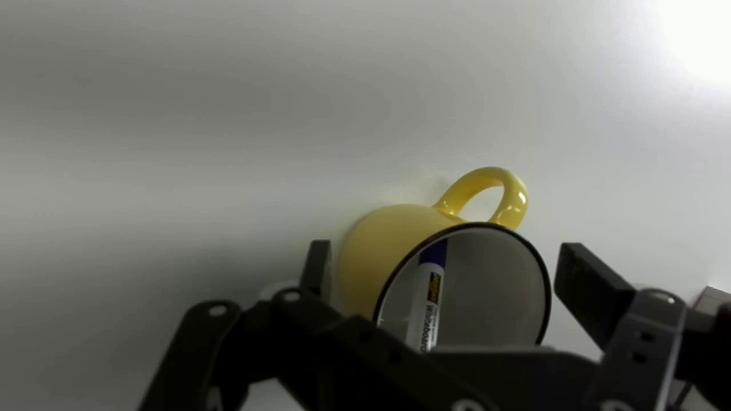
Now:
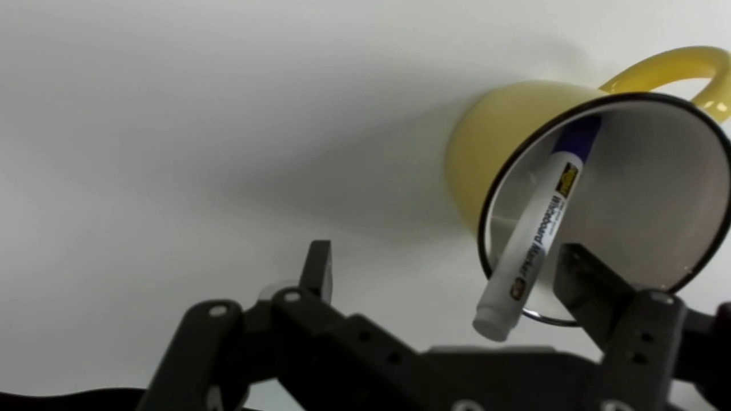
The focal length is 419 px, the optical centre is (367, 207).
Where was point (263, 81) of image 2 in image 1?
[160, 242]
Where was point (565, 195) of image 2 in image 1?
[436, 301]
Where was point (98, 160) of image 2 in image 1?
out of view
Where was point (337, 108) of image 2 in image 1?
[234, 253]
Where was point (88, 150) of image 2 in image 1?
out of view
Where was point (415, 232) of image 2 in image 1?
hidden
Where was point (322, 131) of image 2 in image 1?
[223, 275]
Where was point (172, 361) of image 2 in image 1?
on the gripper
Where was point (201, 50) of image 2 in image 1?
[95, 224]
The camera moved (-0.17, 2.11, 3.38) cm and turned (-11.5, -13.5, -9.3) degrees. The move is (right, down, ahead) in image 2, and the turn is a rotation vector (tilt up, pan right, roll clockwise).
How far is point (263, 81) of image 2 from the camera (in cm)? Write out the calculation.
Match in image 1: (160, 242)
Lens distortion: small
With the camera's turn undone = (160, 242) rotated by (11.5, 13.5, 9.3) degrees = (274, 134)
Shift in y = 134 - 81 = 53 px
Pixels from centre = 134 - 207 = -73 px
Depth = (focal length × move down - pixels from centre × move ahead) / shift = (419 × 2.11 - (-73) × 3.38) / 53 = (884.09 - (-246.74)) / 53 = 1130.83 / 53 = 21.3 cm
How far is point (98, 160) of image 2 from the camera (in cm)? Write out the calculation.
Match in image 1: out of view, so can't triangulate
Estimated depth ≈ 22.6 cm
